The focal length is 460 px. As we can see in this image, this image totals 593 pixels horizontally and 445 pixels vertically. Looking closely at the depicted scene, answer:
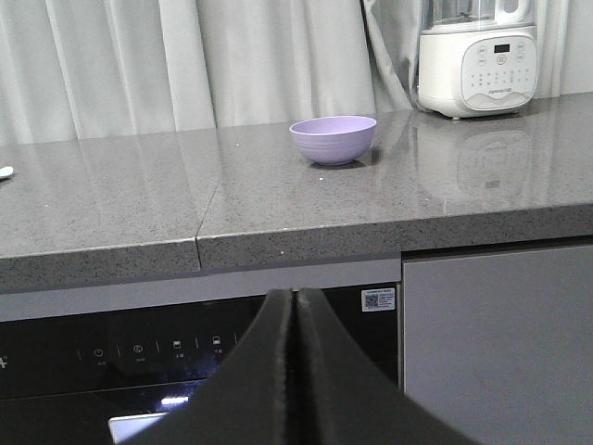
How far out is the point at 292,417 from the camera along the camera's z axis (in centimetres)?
12.3

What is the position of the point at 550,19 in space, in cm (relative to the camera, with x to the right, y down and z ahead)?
(56.2, -41.7, 103.8)

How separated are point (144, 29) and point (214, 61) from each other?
165 mm

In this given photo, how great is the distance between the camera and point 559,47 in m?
1.059

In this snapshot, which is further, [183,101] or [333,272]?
[183,101]

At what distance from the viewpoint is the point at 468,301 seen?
0.560 metres

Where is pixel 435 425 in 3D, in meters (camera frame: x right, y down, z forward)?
(0.019, 0.030, 0.066)

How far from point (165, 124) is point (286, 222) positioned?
698 millimetres

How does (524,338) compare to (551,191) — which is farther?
(524,338)

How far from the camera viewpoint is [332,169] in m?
0.701

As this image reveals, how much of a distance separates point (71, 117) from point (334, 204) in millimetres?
814

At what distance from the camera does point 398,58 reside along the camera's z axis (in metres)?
1.107

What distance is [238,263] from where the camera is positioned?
0.518 meters

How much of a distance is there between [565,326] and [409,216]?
25.5 centimetres

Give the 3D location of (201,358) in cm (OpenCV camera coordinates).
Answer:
(-11.8, 18.7, 58.2)

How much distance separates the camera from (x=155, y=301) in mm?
545

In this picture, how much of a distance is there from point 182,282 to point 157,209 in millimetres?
117

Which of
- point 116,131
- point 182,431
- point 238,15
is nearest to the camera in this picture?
point 182,431

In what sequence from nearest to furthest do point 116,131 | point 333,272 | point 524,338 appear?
1. point 333,272
2. point 524,338
3. point 116,131

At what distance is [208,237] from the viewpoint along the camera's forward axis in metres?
0.506

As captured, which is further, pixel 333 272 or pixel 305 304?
pixel 333 272

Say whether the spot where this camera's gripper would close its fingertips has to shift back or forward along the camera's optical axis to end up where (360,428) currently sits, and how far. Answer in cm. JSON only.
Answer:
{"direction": "back", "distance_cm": 5.7}

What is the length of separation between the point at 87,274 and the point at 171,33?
0.692 metres

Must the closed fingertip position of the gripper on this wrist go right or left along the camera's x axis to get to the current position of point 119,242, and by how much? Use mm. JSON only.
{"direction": "left", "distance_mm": 193}

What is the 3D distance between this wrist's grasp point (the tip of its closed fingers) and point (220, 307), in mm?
454

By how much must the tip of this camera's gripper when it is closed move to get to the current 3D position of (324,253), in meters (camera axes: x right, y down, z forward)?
(0.031, 0.021, 0.397)

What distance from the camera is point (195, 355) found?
1.901ft
